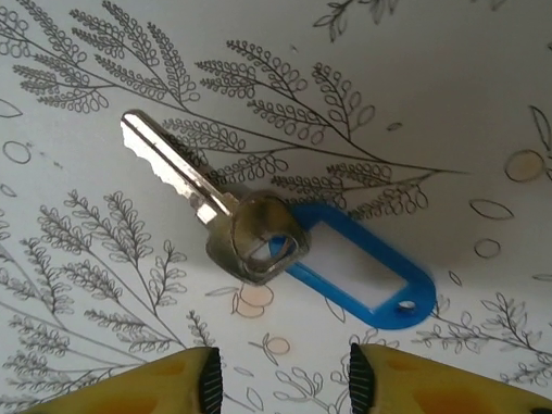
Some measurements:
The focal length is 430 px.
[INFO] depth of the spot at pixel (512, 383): 13 centimeters
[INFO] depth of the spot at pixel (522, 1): 8 centimeters
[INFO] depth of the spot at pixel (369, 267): 11 centimeters
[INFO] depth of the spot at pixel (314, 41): 8 centimeters
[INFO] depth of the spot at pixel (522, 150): 9 centimeters
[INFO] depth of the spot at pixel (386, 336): 12 centimeters
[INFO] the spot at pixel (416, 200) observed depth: 10 centimeters
